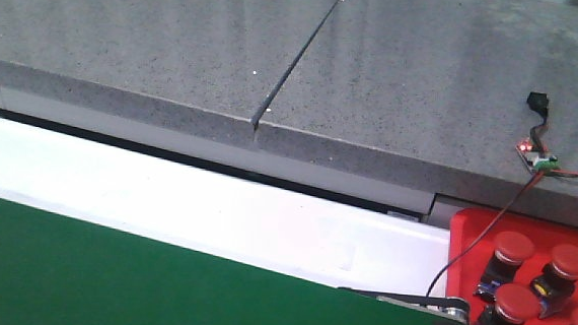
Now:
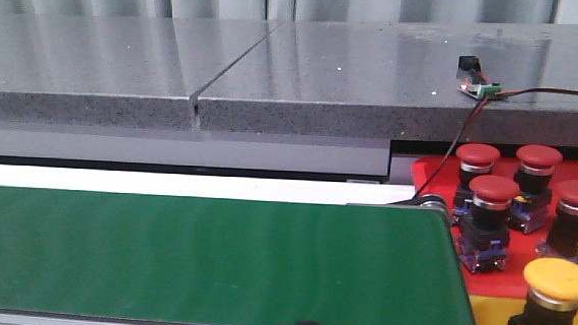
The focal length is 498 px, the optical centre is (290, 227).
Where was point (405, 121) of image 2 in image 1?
[454, 180]
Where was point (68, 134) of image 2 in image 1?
[133, 123]
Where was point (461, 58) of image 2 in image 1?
[532, 94]
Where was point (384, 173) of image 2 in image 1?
[425, 212]
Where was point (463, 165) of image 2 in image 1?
[498, 252]
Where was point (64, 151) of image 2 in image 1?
[128, 135]
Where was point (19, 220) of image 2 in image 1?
[96, 272]
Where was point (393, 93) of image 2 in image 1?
[450, 145]
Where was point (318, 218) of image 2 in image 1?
[351, 313]
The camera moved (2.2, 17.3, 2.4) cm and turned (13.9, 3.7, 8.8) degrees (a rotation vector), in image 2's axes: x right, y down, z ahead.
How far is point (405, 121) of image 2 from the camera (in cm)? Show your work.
Match in image 1: (454, 180)
Lens distortion: small
Corrected for the turn = (454, 180) rotated by (-13.9, -3.7, -8.8) degrees = (419, 279)
Parallax in y = 279 - 121 = 158 px
Pixels from centre = 279 - 227 = 52 px
Depth = (focal length * move down - pixels from centre * move ahead) / parallax = (498 * 17.3 - 52 * 2.4) / 158 = (8615.4 - 124.8) / 158 = 8490.6 / 158 = 53.7 cm
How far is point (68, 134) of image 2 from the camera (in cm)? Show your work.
Match in image 1: (133, 123)
Lens distortion: small
Corrected for the turn = (133, 123) rotated by (-13.9, -3.7, -8.8) degrees = (95, 272)
Parallax in y = 272 - 134 = 138 px
Pixels from centre = 272 - 227 = 45 px
Depth = (focal length * move down - pixels from centre * move ahead) / parallax = (498 * 17.3 - 45 * 2.4) / 138 = (8615.4 - 108) / 138 = 8507.4 / 138 = 61.6 cm
